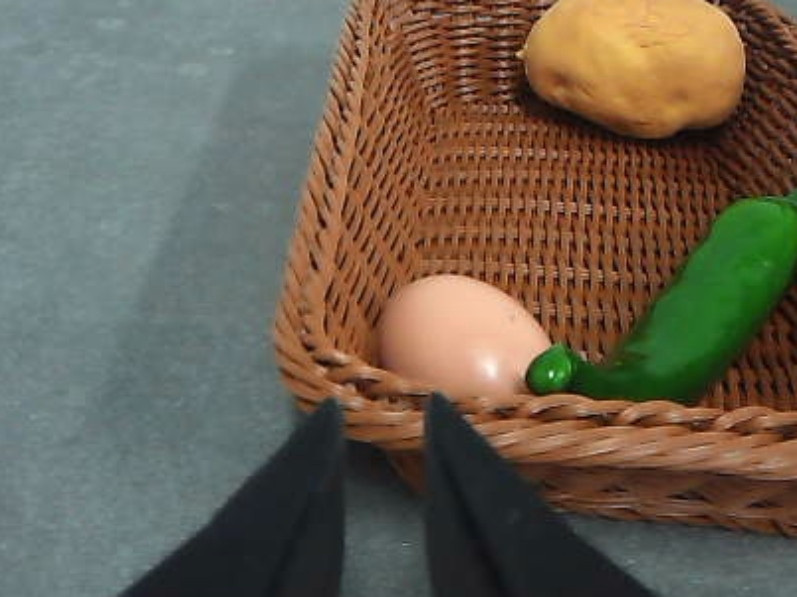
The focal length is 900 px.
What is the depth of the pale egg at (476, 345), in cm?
26.1
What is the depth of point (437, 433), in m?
0.108
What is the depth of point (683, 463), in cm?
19.3
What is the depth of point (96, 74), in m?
0.467
